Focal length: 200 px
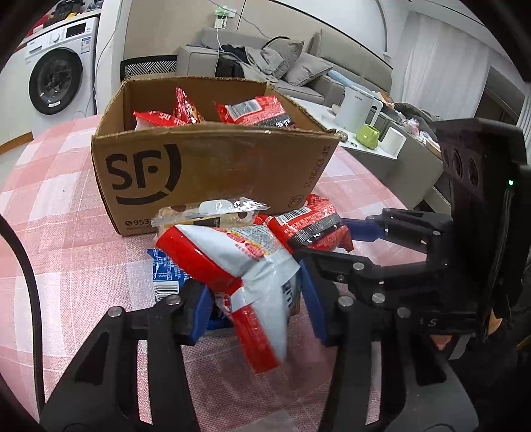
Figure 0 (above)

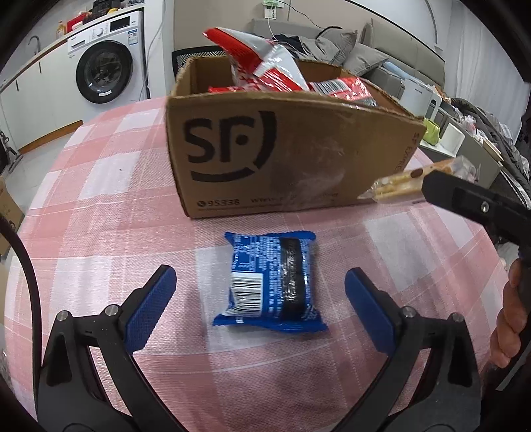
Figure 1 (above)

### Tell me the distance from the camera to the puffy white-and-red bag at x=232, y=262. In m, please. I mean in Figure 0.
~0.099 m

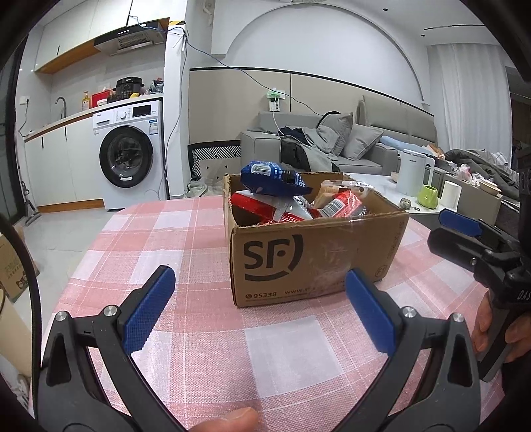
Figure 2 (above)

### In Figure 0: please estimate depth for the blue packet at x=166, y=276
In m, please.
~0.128 m

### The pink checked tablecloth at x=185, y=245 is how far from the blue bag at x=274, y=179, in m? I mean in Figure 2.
~0.203 m

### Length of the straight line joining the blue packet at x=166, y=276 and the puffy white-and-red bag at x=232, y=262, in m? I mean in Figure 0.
~0.063 m

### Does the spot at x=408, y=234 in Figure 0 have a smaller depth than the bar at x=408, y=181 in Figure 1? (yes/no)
no

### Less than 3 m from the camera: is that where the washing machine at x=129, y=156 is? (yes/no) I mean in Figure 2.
yes

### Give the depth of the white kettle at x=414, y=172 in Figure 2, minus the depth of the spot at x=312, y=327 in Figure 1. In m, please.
0.701 m

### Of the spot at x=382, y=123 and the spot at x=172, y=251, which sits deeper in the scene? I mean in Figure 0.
the spot at x=382, y=123

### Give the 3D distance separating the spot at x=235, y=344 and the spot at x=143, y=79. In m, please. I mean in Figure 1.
~1.618 m

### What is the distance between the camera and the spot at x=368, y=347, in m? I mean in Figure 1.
~0.110 m

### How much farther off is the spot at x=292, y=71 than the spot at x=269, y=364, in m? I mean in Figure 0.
~1.442 m

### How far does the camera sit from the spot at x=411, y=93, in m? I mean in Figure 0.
~2.366 m

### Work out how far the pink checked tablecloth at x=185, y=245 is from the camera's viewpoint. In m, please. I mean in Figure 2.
~0.316 m

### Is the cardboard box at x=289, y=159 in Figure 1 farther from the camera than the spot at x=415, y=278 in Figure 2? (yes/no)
no

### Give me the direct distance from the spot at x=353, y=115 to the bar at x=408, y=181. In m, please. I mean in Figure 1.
~0.054 m

